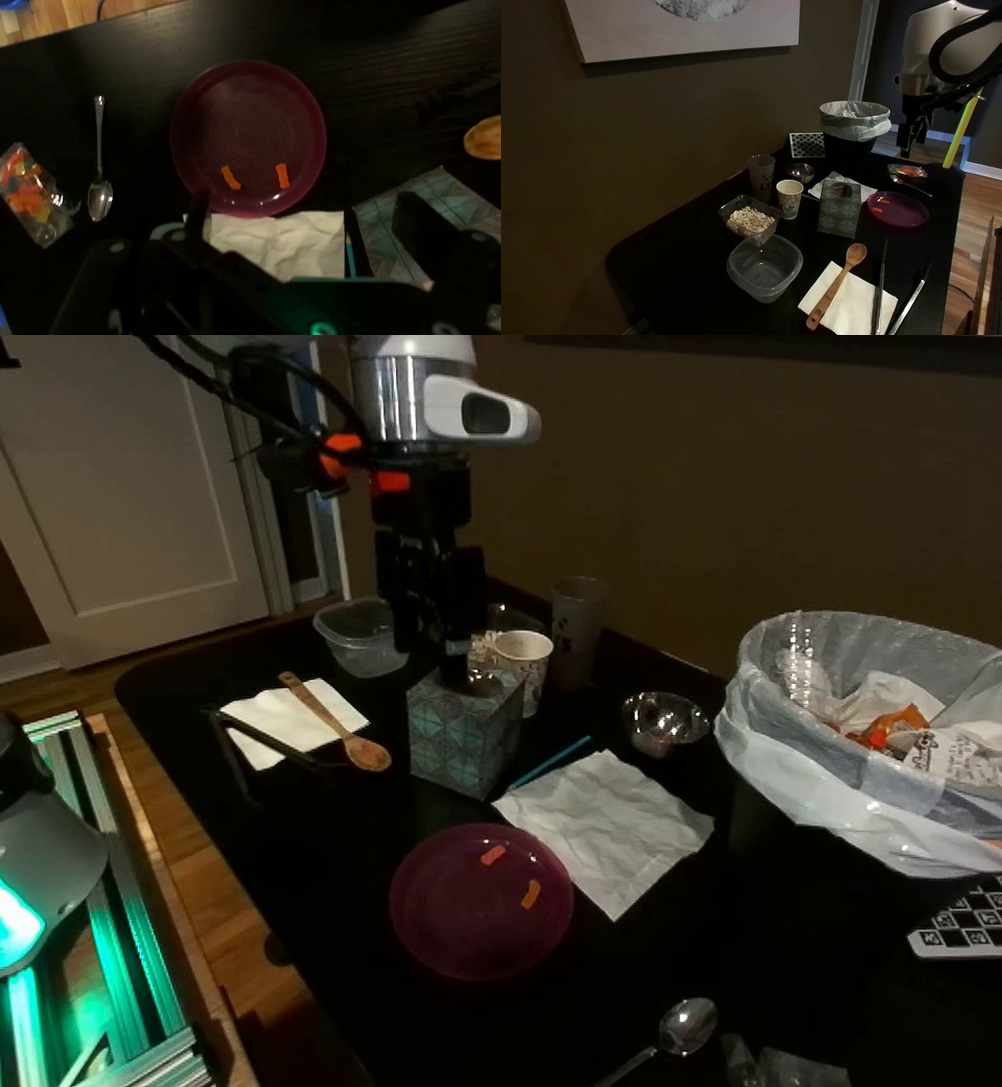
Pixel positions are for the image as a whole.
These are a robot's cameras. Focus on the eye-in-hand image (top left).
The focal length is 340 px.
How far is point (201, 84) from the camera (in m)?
0.40
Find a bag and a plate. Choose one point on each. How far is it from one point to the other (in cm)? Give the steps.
Bag: pixel (29, 190), depth ≈ 48.3 cm
Plate: pixel (248, 120), depth ≈ 41.2 cm
Gap across the image ≈ 31.9 cm
Depth gap = 48.3 - 41.2 = 7.1 cm
Distance = √(gap across the image² + depth gap²) = √(31.9² + 7.1²) = 32.7 cm
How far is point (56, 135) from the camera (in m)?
0.47
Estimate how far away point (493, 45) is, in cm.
34.4
